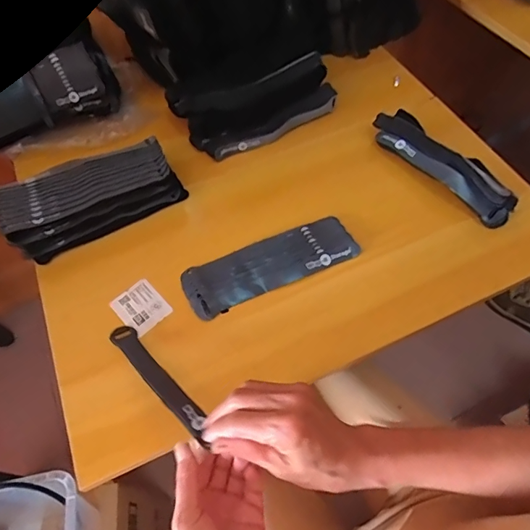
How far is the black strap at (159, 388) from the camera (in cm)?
41.6
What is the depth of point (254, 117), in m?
0.553
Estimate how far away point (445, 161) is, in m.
0.522
